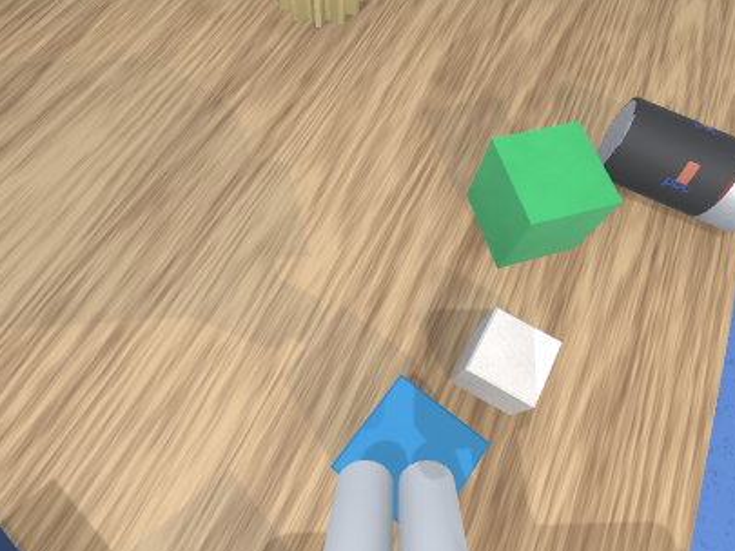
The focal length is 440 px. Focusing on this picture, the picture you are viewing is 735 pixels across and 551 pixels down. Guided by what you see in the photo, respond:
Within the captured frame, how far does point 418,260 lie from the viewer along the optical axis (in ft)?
0.572

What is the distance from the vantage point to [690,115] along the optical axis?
8.32 inches

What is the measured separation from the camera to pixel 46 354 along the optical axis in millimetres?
155

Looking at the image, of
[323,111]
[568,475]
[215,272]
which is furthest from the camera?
[323,111]

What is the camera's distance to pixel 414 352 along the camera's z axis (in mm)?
160

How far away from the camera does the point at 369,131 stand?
19.8 centimetres

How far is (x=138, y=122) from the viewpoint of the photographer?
194 mm

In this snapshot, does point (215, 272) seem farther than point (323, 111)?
No

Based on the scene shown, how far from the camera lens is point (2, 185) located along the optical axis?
7.08 inches

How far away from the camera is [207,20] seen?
21.9 cm

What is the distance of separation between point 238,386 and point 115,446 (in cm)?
4.1

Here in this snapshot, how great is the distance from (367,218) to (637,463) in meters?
0.135

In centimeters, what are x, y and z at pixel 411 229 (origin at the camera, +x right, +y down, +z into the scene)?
(1.8, -1.9, 18.0)

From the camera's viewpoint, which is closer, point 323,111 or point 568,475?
point 568,475

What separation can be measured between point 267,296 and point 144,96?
10.7 centimetres

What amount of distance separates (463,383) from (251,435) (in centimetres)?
7.3

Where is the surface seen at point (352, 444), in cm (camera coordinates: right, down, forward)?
(-0.4, 4.6, 11.7)
